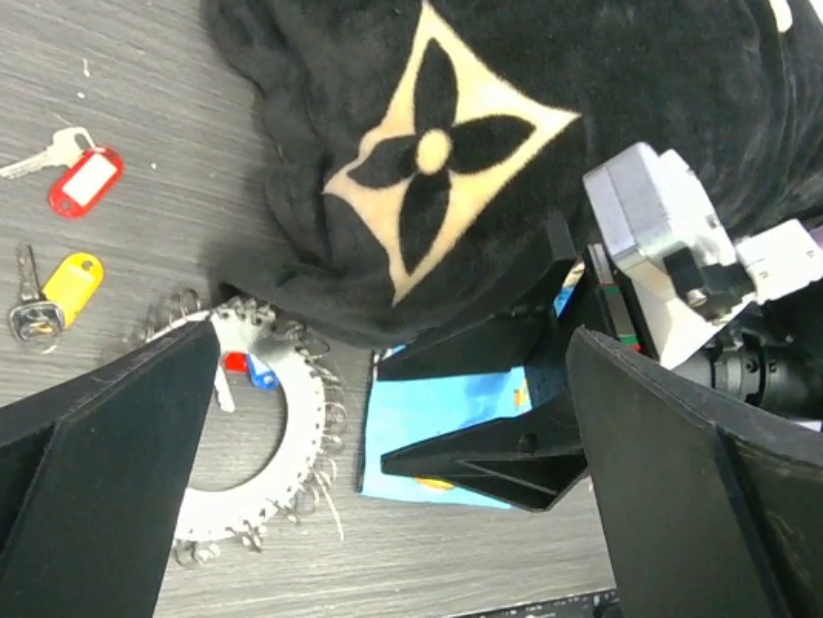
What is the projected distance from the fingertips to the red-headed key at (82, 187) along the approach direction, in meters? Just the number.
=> 0.171
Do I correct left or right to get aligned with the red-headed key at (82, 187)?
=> left
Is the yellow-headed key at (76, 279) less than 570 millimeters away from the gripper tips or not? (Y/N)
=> Y
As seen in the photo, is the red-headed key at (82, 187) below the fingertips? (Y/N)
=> N
